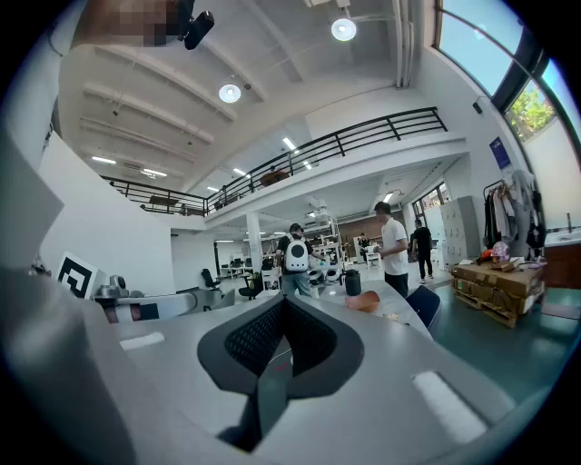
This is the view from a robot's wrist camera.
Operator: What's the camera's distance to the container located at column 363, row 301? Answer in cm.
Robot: Roughly 85 centimetres from the viewpoint.
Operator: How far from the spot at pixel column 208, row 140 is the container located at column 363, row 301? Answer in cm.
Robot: Estimated: 679 centimetres.
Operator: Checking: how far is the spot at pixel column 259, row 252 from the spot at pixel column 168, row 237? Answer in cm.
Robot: I'd say 219 centimetres.
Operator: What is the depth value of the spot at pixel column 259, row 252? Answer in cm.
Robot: That's 348 centimetres.
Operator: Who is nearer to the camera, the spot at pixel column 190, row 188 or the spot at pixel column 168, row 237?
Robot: The spot at pixel column 168, row 237 is closest.
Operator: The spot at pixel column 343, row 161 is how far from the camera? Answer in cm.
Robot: Depth: 241 centimetres.
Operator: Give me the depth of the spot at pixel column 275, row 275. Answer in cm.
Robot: 271 centimetres from the camera.
